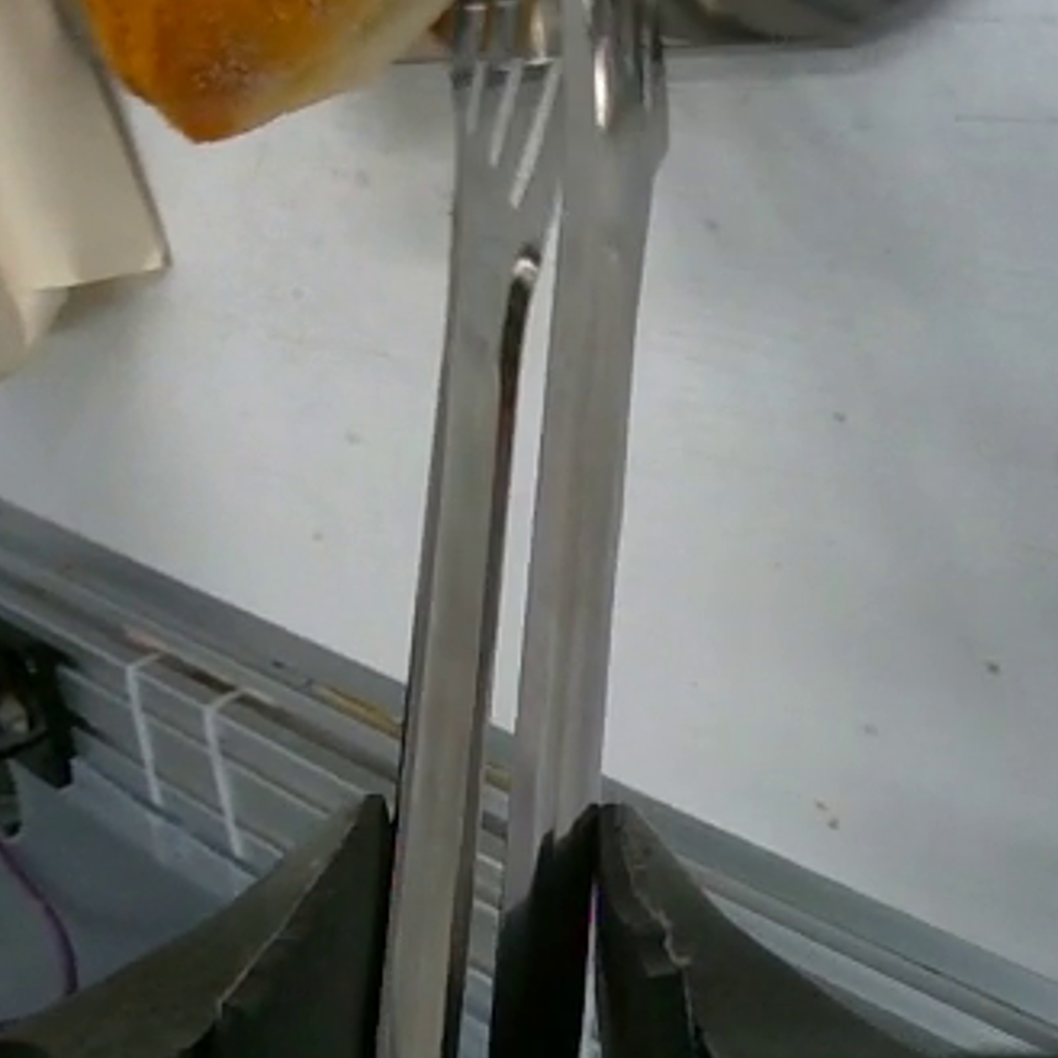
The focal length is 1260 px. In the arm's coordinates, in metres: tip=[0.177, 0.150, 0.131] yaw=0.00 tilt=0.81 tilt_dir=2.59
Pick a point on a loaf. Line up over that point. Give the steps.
Loaf: pixel (239, 8)
Spot straight below the gripper: (491, 825)
Offset right in the picture ≈ -0.082 m
Offset up in the picture ≈ 0.085 m
Picture right, in the arm's axes = (cos(yaw), sin(yaw)) = (cos(0.00), sin(0.00)) = (1.000, 0.000)
Picture up, in the arm's axes = (-sin(yaw), cos(yaw)) = (0.000, 1.000)
Move = offset right × picture right + offset up × picture up = -0.082 × (1.000, 0.000) + 0.085 × (0.000, 1.000) = (-0.082, 0.085) m
Goal = tip + move = (0.177, 0.150) + (-0.082, 0.085) = (0.095, 0.235) m
Length of the move = √((-0.082)² + 0.085²) = 0.118 m
Already lined up (within 0.02 m)? 0.118 ≥ 0.02, so no
